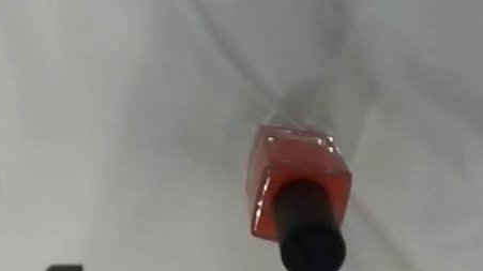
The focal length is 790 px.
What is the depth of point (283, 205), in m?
0.227
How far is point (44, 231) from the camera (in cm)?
29.5
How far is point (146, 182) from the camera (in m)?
0.288
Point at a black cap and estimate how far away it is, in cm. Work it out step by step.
Location: (303, 214)
Endpoints: (278, 240), (336, 220)
Span in the image = √((336 − 278)² + (240 − 220)²) = 61 px
True span ≈ 1.6 cm
Distance = focal length × true span ÷ span in the image = 790 × 1.6 ÷ 61 = 20.7 cm
